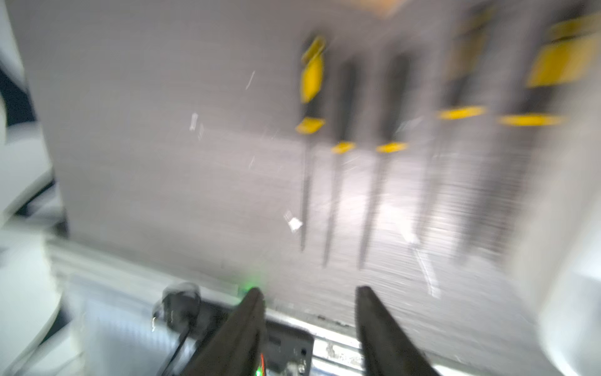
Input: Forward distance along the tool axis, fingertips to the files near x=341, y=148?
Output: 0.099 m or so.
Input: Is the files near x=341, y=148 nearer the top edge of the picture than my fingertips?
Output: Yes.
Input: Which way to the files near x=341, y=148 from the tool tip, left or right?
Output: The answer is right.
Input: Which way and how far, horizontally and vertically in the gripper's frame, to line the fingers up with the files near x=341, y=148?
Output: It's 0.029 m to the right and 0.034 m up.
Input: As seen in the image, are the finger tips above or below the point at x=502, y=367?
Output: In the image, the finger tips are above the point at x=502, y=367.
